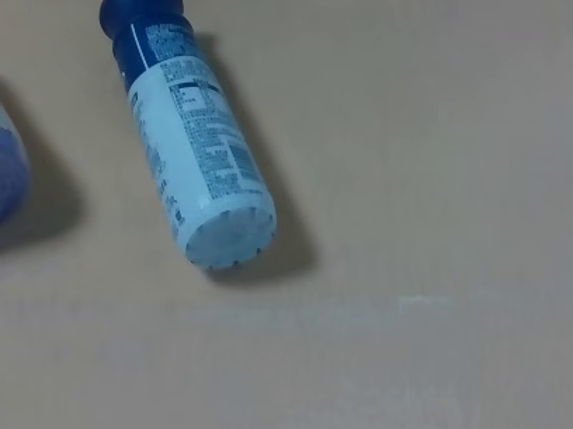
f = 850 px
Input: Estimate the camera's range to the desk at (455, 114). Give it in centimeters. Reply in plain English.
Output: The desk at (455, 114) is at a depth of 49.8 cm.
Input: Estimate the camera's range to the point at (212, 257). Give it in centimeters. Reply in plain English.
Output: The point at (212, 257) is at a depth of 41.5 cm.
Input: Estimate the camera's range to the point at (434, 241). Give it in centimeters. Reply in plain English.
Output: The point at (434, 241) is at a depth of 44.4 cm.
Input: Estimate the camera's range to the point at (229, 46). Give it in centimeters. Reply in plain English.
Output: The point at (229, 46) is at a depth of 52.9 cm.
Input: Estimate the camera's range to the point at (247, 161). Give it in centimeters. Reply in plain English.
Output: The point at (247, 161) is at a depth of 41.4 cm.
Input: Estimate the camera's range to the point at (518, 331). Give it in centimeters. Reply in plain English.
Output: The point at (518, 331) is at a depth of 41.5 cm.
